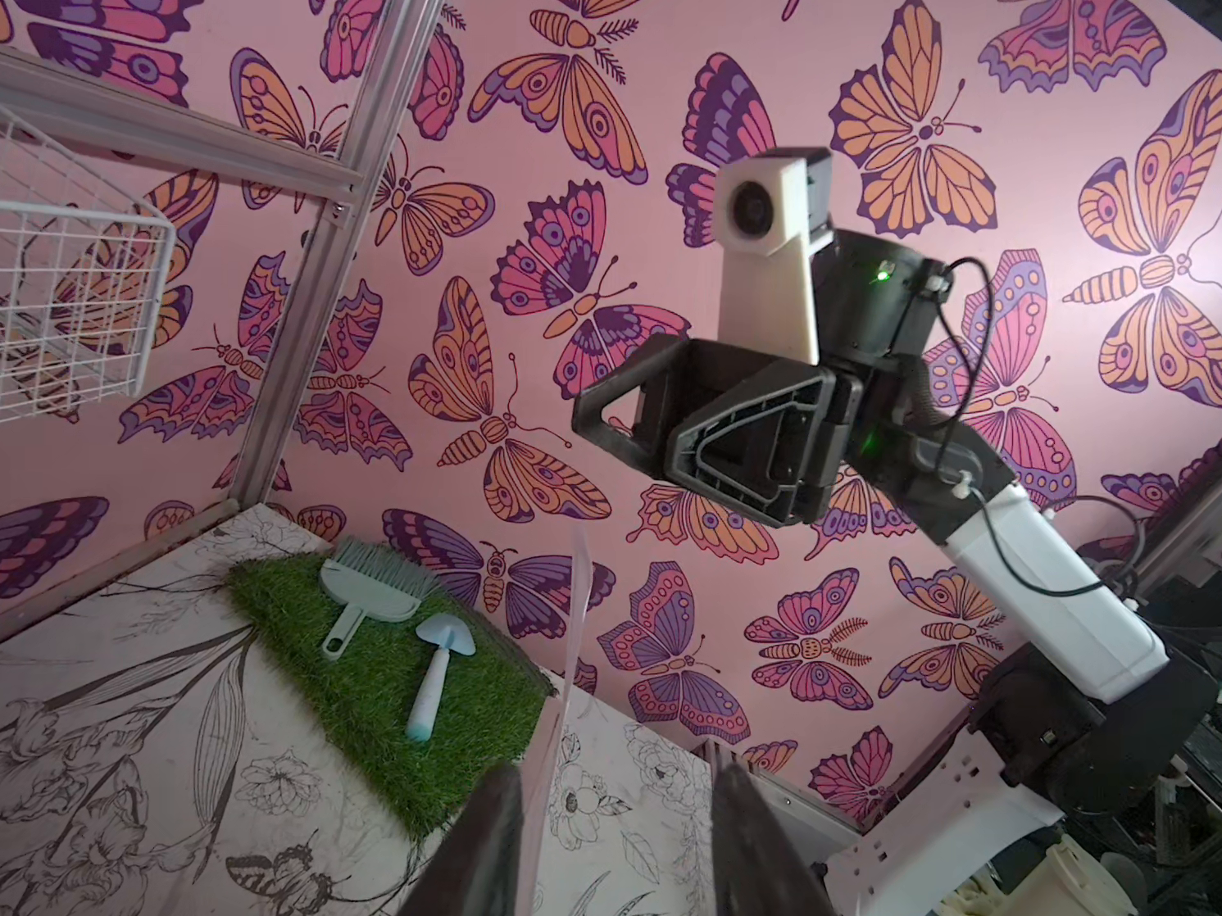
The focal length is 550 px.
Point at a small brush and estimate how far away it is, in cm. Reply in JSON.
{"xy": [371, 578], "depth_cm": 67.4}
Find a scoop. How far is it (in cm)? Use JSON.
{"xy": [442, 629], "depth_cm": 65.9}
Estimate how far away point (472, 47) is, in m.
0.585
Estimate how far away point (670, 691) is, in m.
0.799
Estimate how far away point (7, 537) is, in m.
0.444
